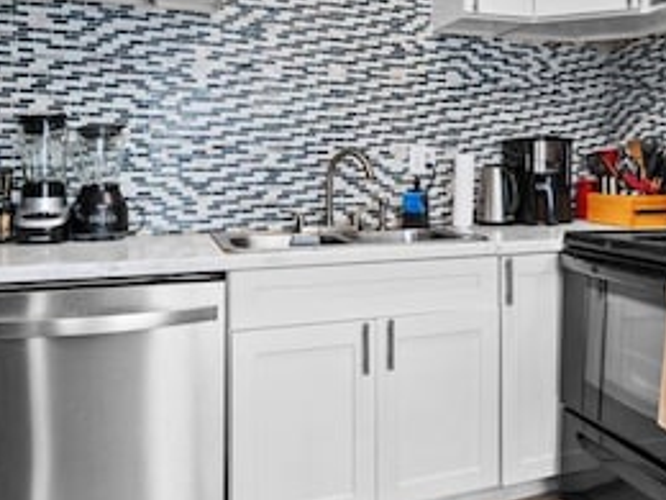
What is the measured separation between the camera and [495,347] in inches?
95.1

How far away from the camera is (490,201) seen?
9.47 feet

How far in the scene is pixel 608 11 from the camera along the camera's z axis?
2.52 m

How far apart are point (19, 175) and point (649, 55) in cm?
241

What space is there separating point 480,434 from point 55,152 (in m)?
1.64

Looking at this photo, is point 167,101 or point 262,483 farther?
point 167,101

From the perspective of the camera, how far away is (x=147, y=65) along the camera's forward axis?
2.62 metres

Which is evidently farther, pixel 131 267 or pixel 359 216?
pixel 359 216

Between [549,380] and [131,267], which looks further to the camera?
[549,380]

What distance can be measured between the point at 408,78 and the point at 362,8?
0.32 metres

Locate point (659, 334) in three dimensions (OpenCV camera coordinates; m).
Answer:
(0.88, 0.23, 1.94)

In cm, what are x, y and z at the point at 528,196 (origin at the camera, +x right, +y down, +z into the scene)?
(78, -21, 285)

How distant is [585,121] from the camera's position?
3.15m

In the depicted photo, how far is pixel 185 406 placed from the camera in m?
2.12

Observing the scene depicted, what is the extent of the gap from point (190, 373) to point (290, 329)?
11.5 inches

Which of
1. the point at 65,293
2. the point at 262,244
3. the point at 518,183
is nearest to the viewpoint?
the point at 65,293

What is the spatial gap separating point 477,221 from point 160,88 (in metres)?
1.31

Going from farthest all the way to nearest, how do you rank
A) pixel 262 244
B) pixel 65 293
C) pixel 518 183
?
pixel 518 183 → pixel 262 244 → pixel 65 293

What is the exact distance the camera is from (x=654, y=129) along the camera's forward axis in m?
2.91

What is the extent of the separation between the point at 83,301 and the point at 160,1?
1106 mm

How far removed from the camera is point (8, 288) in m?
1.97

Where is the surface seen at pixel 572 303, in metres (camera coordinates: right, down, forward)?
(0.78, 0.17, 2.38)

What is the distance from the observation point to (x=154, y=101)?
8.67 ft
